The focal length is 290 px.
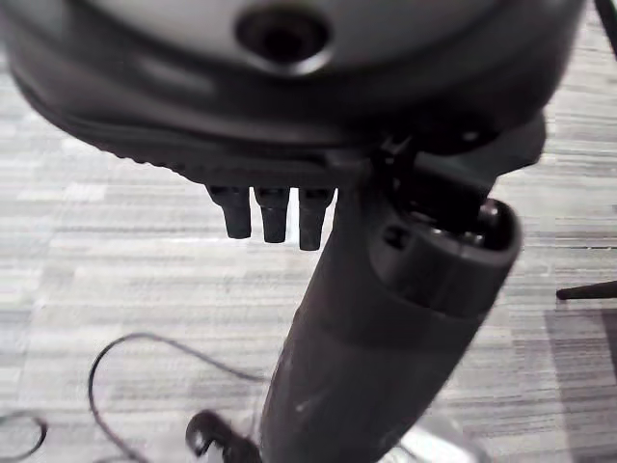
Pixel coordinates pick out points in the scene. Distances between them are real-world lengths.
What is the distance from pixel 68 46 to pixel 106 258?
72.6 centimetres

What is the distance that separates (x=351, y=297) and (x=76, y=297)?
74.1 cm

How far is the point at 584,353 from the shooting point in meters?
0.673

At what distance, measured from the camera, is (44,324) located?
59.4cm

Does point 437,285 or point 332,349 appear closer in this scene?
point 437,285

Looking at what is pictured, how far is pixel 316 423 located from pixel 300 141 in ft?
0.300

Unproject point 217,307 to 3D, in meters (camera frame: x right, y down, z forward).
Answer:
(-0.198, 0.133, 0.629)

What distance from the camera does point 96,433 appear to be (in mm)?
550

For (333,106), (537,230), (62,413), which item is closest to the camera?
(333,106)

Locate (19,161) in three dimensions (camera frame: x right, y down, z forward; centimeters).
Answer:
(-68.7, -20.0, 68.5)

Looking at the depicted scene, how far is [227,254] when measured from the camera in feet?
2.171

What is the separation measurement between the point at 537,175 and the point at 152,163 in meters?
1.006

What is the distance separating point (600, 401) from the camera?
0.647m

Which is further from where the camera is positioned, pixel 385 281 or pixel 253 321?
pixel 253 321

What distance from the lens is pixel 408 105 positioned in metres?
0.047

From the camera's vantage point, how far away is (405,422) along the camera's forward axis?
88mm

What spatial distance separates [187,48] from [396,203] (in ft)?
0.149

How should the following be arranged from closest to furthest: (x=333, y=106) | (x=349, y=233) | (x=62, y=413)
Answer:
(x=333, y=106) < (x=349, y=233) < (x=62, y=413)

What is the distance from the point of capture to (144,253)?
2.132 ft

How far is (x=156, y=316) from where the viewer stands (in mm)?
615

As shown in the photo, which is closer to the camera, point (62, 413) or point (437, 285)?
point (437, 285)

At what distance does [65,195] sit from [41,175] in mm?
81

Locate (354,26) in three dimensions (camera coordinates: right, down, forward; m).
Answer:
(0.006, -0.032, 0.042)
